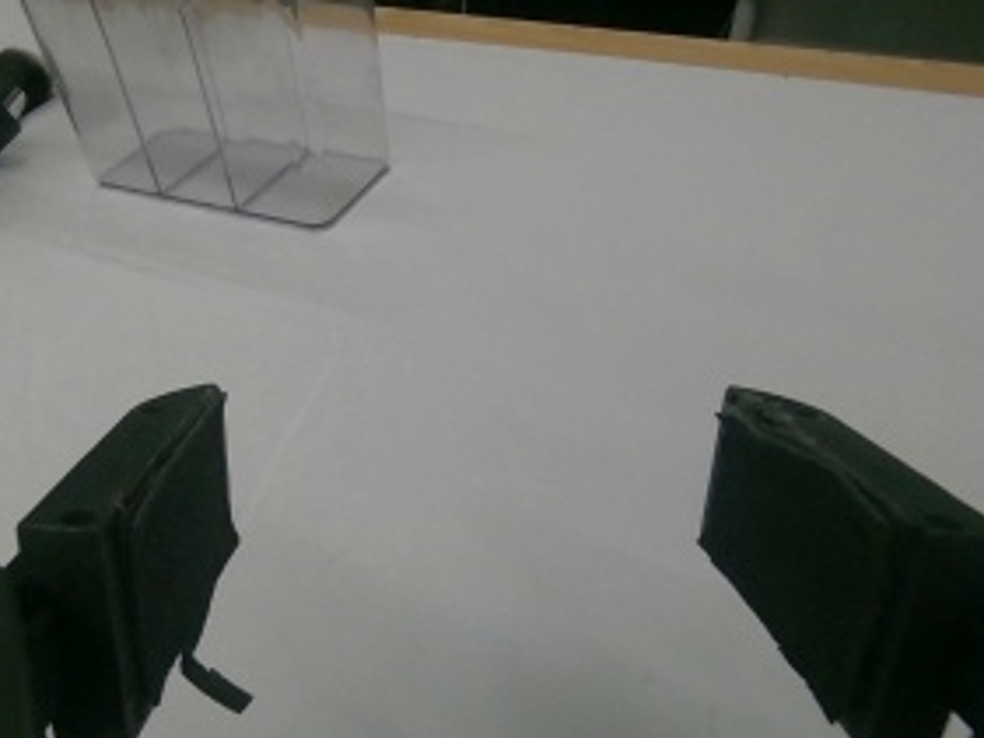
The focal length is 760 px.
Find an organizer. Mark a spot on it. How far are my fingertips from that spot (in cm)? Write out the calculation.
Where the fingertips would meet: pixel (468, 463), depth: about 11.2 cm
Organizer: pixel (222, 92), depth: about 27.0 cm
Ahead = object depth - fingertip depth = 27.0 - 11.2 = 15.8 cm
Right of the fingertips: about -7.5 cm
Down from the fingertips: about -12.3 cm
Straight-line distance = sqrt(ahead^2 + right^2 + down^2) = sqrt(15.8^2 + (-7.5)^2 + (-12.3)^2) = 21.4 cm
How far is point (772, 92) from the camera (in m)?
0.35
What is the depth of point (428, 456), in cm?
21.4
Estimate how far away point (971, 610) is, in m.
0.07
